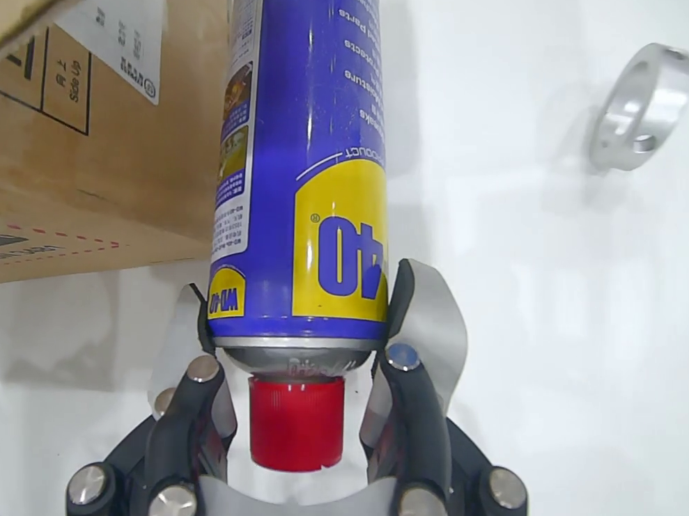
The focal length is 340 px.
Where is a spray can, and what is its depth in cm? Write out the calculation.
Pixel: (306, 108)
Endpoints: (217, 198), (384, 198)
Span in pixels = 384 - 217 = 167 px
True span: about 5.4 cm
Distance from the camera = focal length * true span / span in pixels = 340 * 5.4 / 167 = 11.0 cm
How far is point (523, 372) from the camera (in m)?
0.166
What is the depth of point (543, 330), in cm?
16.5
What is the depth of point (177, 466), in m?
0.063
